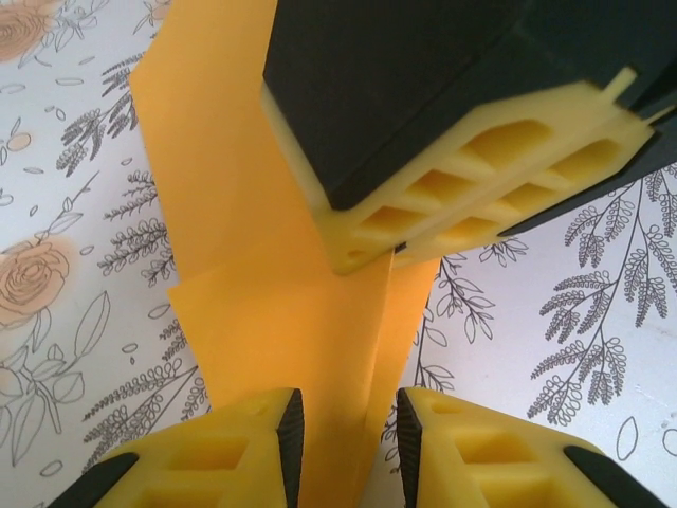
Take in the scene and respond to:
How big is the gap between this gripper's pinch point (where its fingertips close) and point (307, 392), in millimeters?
19

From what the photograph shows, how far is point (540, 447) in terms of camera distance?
0.209 ft

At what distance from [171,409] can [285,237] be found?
5.8 centimetres

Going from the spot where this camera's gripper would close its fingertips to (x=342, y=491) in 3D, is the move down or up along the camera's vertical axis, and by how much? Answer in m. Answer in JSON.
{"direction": "down", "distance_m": 0.024}

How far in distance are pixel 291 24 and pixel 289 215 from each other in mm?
71

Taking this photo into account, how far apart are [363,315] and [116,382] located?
0.074 metres

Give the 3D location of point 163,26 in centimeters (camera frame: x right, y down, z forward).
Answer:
(-8.0, -10.2, 18.3)

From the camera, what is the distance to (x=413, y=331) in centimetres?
11.8

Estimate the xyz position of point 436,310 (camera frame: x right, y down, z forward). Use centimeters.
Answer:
(2.8, 1.6, 12.1)

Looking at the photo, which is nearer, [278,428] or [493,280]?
[278,428]

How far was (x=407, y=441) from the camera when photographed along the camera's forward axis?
0.081 meters

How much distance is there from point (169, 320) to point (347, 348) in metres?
0.056

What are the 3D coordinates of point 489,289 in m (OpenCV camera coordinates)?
(0.044, 0.010, 0.123)

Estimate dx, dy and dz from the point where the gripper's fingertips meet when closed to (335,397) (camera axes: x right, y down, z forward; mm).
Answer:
(-3, 3, 14)

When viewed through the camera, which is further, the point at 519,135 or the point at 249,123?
the point at 249,123

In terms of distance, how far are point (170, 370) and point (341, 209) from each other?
8.5cm

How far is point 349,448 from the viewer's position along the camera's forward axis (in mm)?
104

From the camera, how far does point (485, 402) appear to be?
0.358ft

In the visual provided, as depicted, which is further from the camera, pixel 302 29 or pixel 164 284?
pixel 164 284

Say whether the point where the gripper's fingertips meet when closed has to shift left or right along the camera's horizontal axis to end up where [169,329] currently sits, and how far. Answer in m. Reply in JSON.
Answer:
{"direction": "left", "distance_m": 0.054}

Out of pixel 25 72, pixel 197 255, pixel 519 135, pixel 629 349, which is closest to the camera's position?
pixel 519 135

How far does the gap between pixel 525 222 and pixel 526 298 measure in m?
0.047

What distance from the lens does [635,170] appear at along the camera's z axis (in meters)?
0.067

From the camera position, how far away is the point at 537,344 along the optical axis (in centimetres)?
11.5

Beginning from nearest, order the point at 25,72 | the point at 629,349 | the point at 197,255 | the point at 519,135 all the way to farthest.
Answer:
the point at 519,135, the point at 629,349, the point at 197,255, the point at 25,72

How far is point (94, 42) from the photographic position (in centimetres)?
18.8

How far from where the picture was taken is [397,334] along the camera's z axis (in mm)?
117
